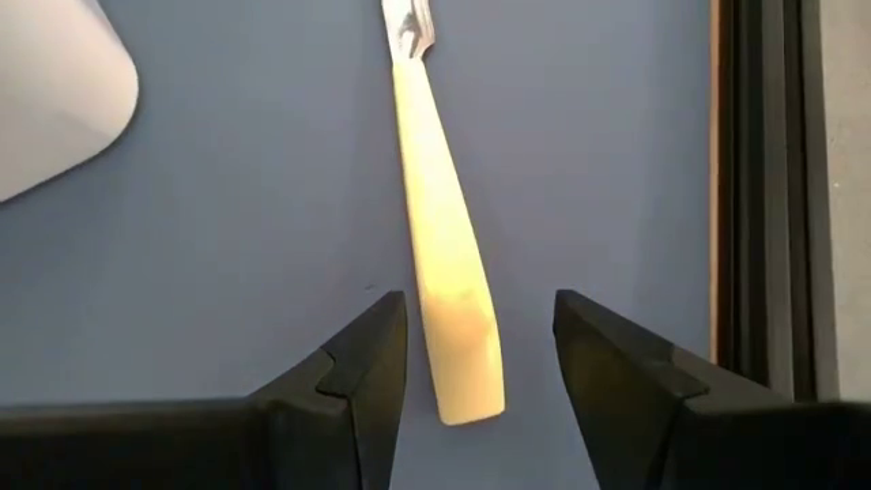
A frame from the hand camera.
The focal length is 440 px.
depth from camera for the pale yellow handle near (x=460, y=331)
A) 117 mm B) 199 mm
A)
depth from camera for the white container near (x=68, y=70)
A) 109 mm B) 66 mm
A)
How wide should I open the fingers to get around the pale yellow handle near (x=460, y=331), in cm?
1.7 cm
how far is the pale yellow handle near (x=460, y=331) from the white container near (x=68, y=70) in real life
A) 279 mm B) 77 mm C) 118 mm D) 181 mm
C)
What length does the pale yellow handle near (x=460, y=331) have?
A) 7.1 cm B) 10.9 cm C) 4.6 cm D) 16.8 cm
B)
